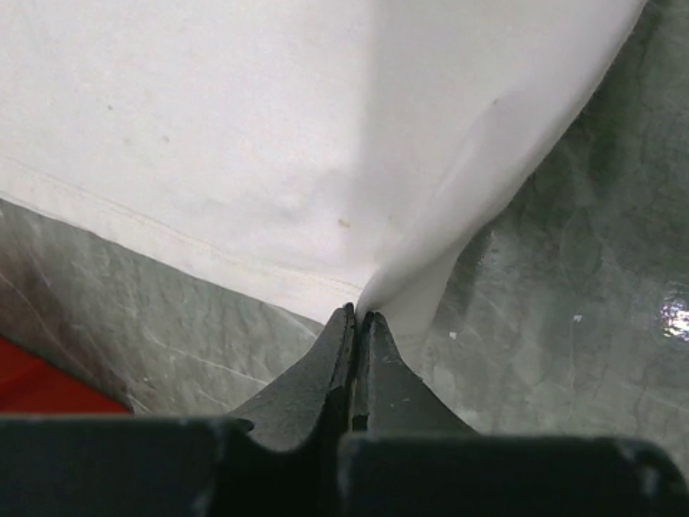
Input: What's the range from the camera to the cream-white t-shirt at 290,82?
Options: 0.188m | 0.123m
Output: 0.188m
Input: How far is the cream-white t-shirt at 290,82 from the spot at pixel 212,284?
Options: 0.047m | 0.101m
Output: 0.101m
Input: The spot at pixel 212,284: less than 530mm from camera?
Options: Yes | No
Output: Yes
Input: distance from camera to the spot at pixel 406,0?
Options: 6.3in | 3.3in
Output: 6.3in
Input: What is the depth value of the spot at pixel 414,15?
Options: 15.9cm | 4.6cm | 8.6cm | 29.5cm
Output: 15.9cm
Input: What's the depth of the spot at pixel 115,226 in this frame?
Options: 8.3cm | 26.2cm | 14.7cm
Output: 26.2cm
